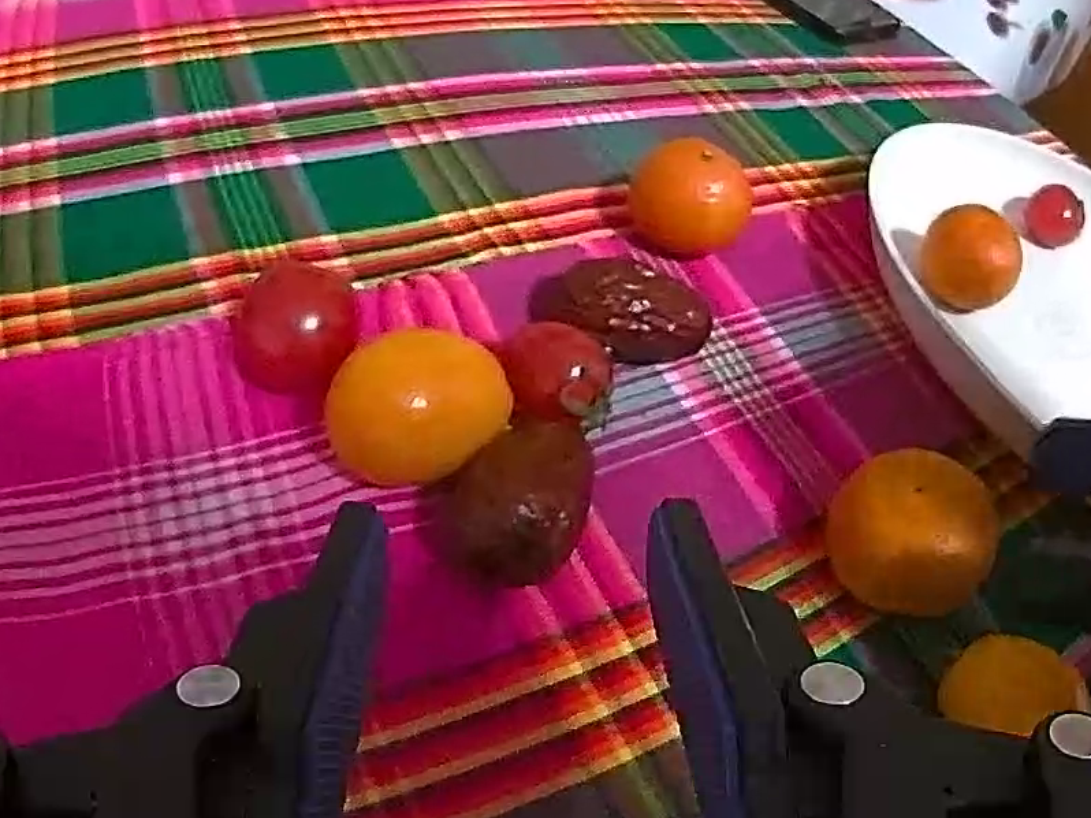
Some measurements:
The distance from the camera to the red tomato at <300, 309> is 0.185 meters.
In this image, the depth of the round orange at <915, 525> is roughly 0.158 meters.
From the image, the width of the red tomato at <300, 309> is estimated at 0.028 meters.
